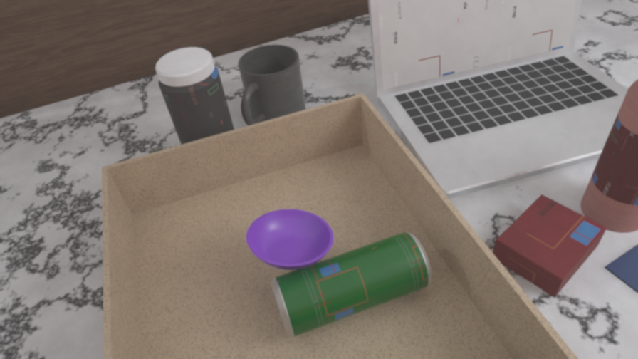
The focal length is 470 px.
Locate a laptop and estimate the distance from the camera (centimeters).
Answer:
[489,88], 64.0 centimeters

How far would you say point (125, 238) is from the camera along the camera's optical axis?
1.569 feet

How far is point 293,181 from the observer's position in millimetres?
555

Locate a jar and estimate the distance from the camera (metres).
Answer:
(194,94), 0.494 metres

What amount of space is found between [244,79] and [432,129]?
248mm

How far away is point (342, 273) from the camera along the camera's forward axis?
0.392m

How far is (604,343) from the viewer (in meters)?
0.385

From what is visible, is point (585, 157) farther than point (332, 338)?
Yes

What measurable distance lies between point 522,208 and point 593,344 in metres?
0.154

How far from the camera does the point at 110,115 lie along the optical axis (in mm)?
702

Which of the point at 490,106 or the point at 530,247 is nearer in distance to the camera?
the point at 530,247

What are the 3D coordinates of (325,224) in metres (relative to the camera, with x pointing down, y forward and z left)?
(0.042, 0.436, -0.006)

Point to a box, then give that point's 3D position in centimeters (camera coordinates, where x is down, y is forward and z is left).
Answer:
(547,244), at (5.9, 42.7, -20.9)

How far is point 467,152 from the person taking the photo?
1.812 feet

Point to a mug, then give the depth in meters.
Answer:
(272, 87), 0.593 meters

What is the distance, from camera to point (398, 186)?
51.4 cm

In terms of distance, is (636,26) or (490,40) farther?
(636,26)

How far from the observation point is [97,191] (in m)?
0.580

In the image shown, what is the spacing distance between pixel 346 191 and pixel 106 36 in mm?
484

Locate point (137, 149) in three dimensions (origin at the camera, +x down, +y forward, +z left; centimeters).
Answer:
(-4.1, 63.5, 24.6)

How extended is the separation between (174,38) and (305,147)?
372mm
